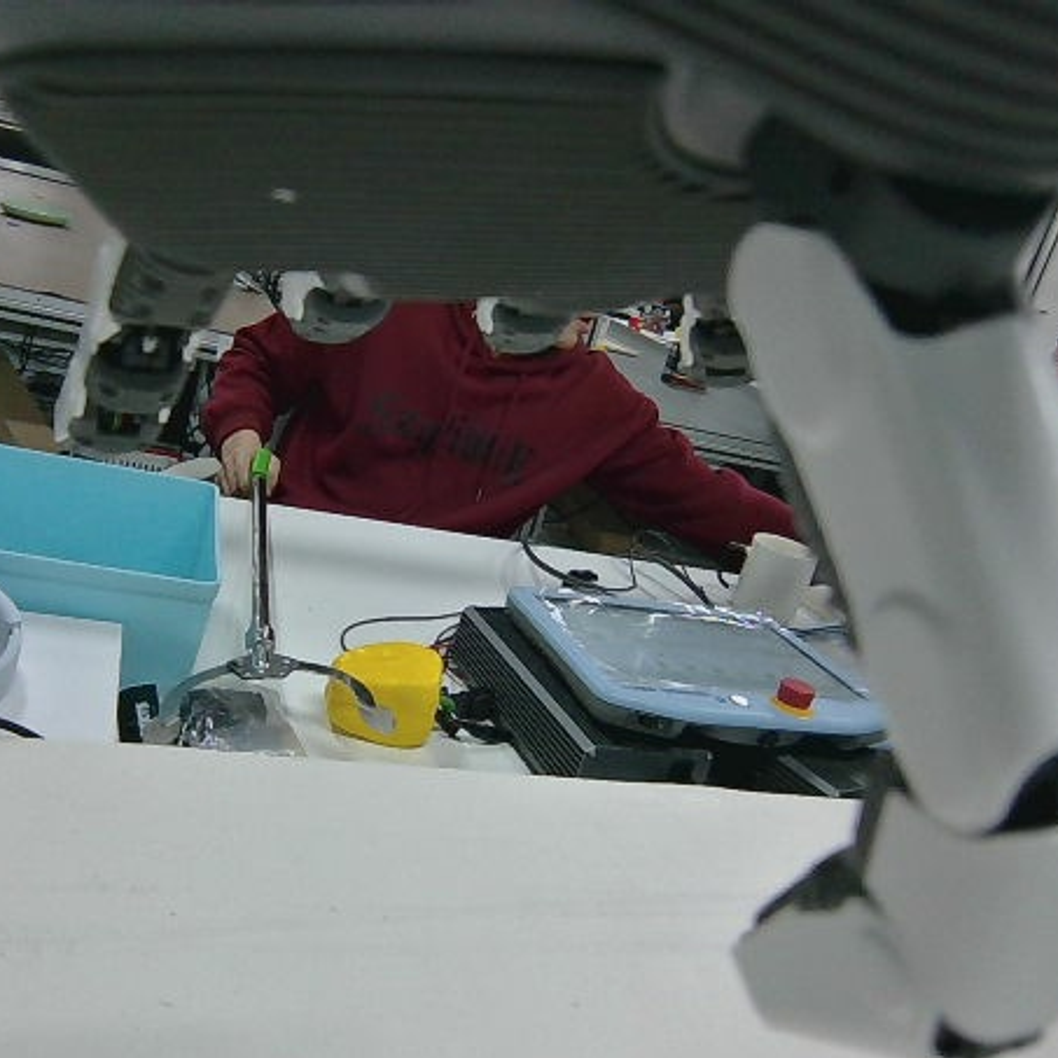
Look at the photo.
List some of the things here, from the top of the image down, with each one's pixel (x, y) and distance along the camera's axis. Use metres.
- white paper cup: [776, 571]; 1.343 m
- teach pendant tablet: [659, 669]; 0.874 m
- clear plastic bag: [251, 718]; 0.792 m

